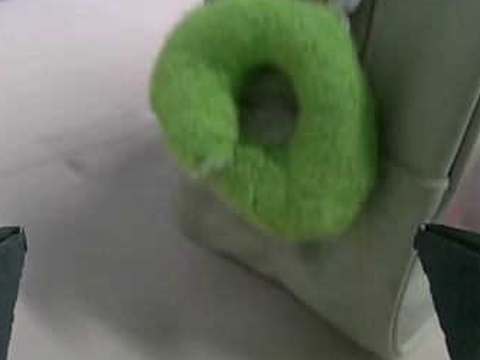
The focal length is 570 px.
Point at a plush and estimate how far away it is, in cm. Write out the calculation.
Pixel: (264, 108)
Opposite edges: (173, 151), (367, 85)
Apparent size = sqrt((367 - 173)**2 + (151 - 85)**2) = 205 px
Physical size ~ 5.0 cm
Depth = focal length * physical size / apparent size = 570 * 5.0 / 205 = 13.9 cm
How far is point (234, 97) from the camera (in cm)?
14.4
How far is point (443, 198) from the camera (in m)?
0.151
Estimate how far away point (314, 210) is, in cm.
14.6
